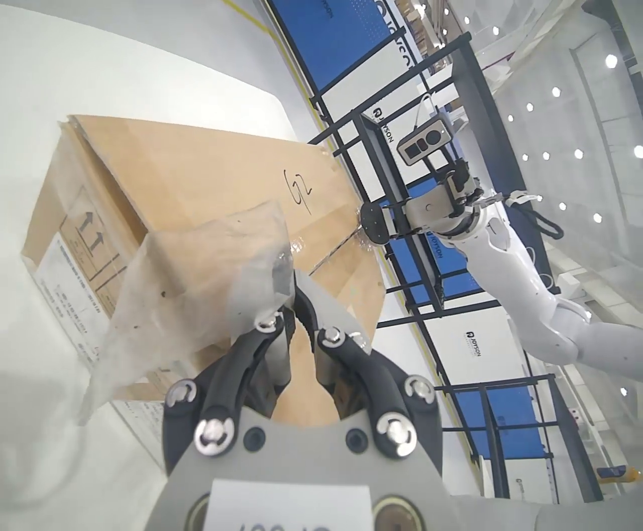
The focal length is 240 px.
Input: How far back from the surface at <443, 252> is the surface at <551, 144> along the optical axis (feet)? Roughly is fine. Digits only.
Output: 3
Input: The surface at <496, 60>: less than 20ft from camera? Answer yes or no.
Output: Yes
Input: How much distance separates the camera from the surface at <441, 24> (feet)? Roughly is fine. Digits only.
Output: 11
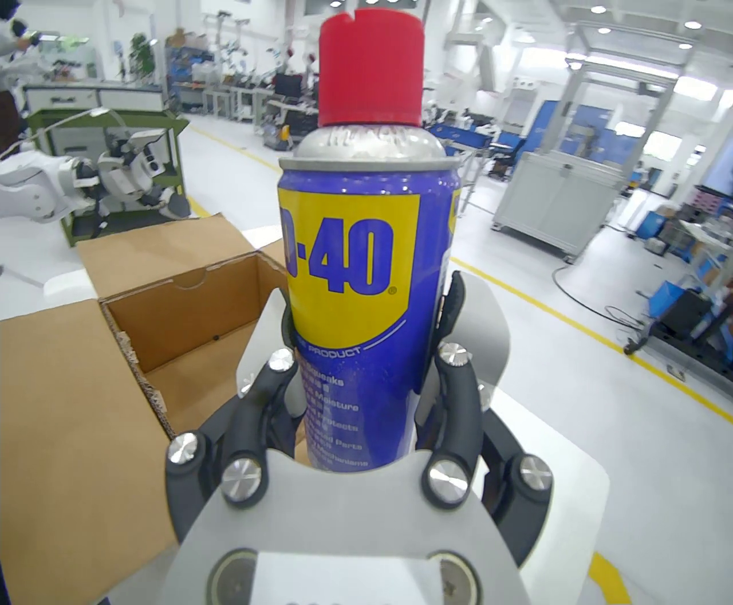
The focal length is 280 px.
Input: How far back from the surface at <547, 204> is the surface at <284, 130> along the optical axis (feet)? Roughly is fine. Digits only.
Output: 5
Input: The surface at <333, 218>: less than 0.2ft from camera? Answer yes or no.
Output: No
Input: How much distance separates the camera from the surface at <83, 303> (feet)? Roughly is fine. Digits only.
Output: 1
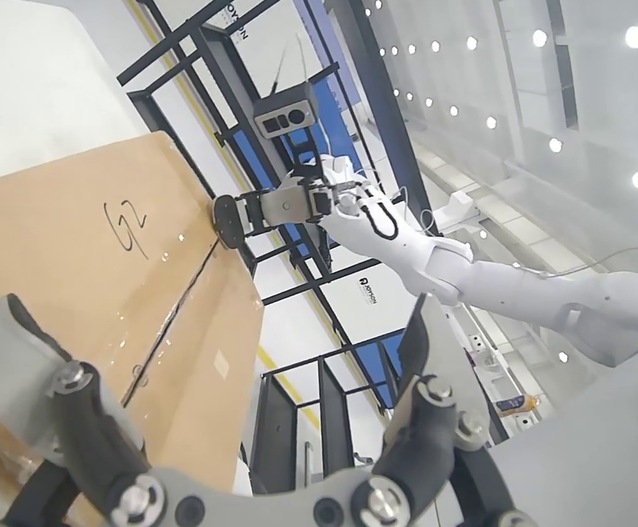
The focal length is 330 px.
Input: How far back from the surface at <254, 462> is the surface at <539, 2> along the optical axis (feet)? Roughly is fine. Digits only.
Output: 8
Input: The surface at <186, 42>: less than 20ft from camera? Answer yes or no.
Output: Yes
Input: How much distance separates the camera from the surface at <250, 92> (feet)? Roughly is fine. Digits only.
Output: 4
